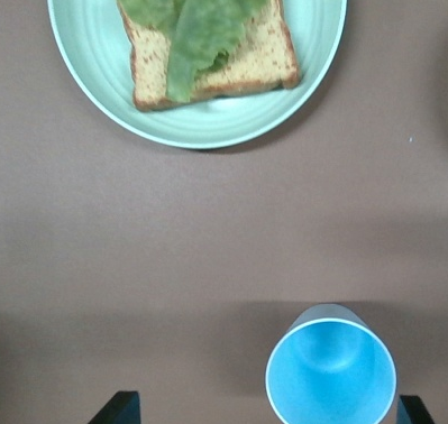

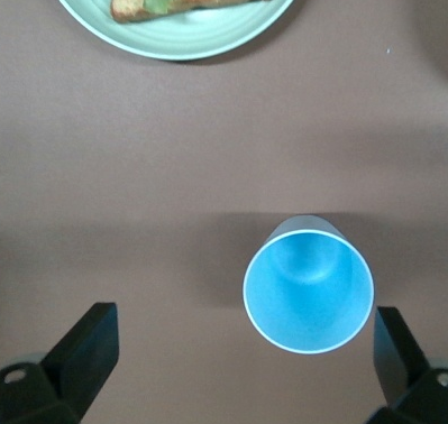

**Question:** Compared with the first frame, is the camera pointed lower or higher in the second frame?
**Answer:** lower

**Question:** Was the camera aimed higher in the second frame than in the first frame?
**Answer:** no

